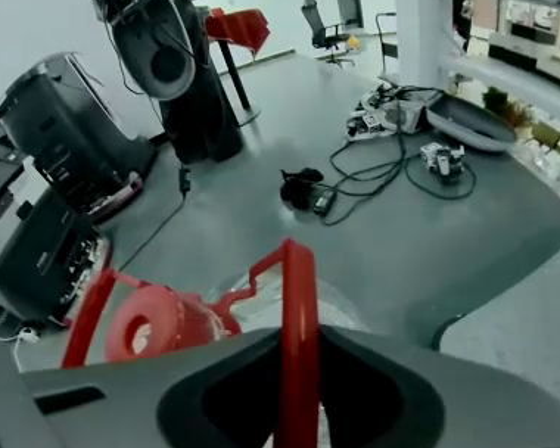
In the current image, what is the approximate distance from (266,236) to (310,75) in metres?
2.17

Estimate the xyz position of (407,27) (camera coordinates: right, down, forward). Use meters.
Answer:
(0.663, -1.081, 0.844)

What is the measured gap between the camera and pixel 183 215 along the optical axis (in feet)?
3.55

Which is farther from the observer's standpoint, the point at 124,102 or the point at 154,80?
the point at 124,102

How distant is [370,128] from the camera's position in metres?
0.99

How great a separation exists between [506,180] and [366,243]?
65.1cm

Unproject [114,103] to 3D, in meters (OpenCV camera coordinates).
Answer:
(-1.483, -1.036, 1.605)

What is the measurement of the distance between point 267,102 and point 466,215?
5.985 ft

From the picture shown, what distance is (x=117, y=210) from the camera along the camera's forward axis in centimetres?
140.1

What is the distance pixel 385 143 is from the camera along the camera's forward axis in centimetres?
95.7

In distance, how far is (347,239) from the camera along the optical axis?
702mm

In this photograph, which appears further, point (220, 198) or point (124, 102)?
point (124, 102)

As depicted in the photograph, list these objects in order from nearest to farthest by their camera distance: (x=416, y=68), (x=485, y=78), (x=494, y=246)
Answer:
(x=494, y=246)
(x=485, y=78)
(x=416, y=68)

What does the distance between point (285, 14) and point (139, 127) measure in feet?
11.52

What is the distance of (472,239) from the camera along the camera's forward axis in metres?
0.54

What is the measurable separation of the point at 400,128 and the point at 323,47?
3.23m

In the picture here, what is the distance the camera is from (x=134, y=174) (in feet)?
4.57

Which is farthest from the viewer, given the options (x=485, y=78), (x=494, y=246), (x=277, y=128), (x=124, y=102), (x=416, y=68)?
(x=124, y=102)

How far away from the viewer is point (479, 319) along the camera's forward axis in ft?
0.88

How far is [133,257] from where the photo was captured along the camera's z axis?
1.00 metres

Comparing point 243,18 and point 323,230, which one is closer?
point 323,230

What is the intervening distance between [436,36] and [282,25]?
12.378ft

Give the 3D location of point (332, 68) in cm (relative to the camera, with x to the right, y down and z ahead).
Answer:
(56.4, -179.0, 218.9)
